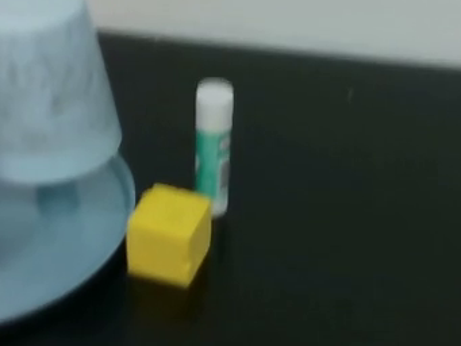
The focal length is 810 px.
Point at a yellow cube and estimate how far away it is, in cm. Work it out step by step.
Position in the image: (171, 219)
Edge pixels: (157, 281), (180, 189)
Apparent span = √((180 − 157)² + (281 − 189)²) = 95 px
Real span ≈ 4.2 cm
Distance = focal length × real span ÷ apparent span = 810 × 4.2 ÷ 95 = 35.8 cm
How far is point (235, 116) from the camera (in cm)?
46.8
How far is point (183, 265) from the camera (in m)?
0.355
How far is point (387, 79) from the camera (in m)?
0.512
